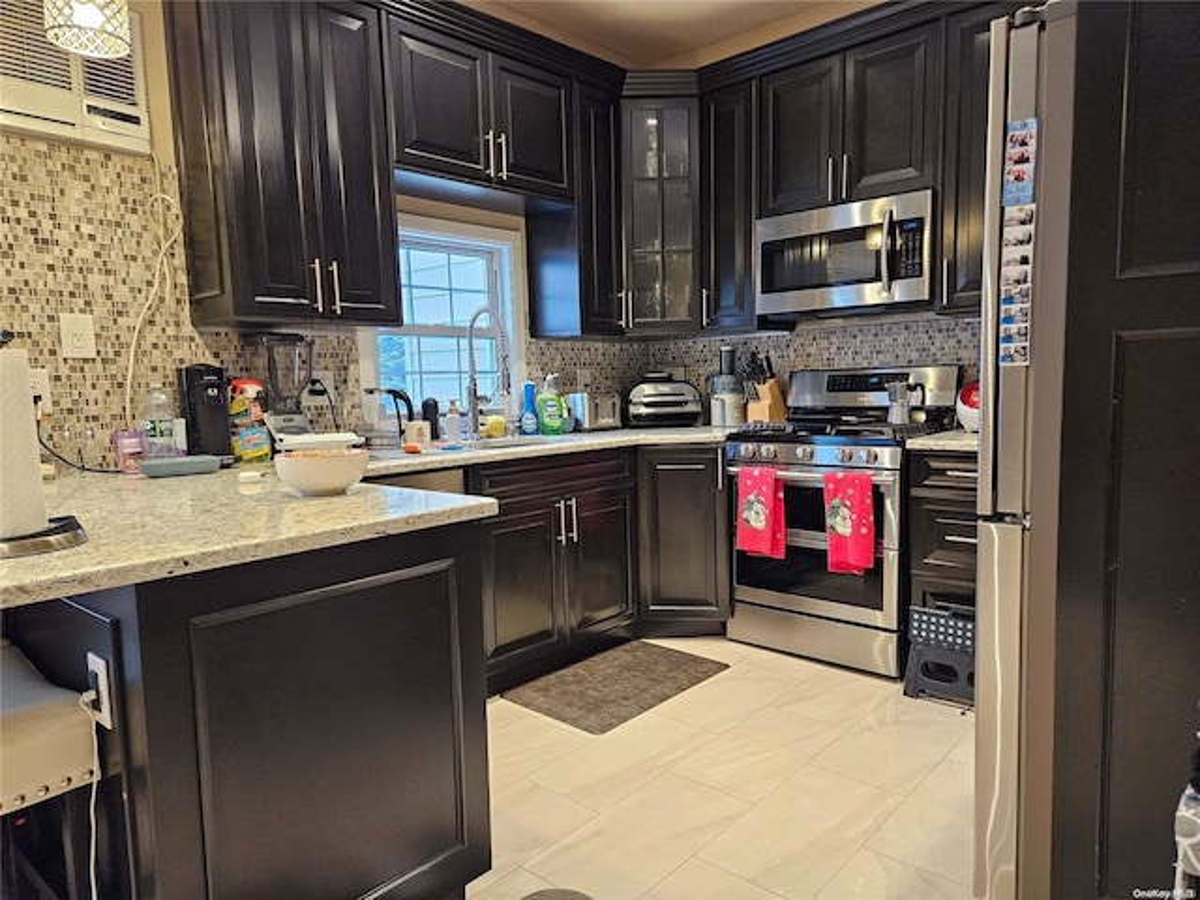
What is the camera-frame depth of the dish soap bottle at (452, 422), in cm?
309.2
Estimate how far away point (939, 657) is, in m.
2.66
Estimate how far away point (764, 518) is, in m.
3.07
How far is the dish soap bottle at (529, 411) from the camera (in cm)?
352.3
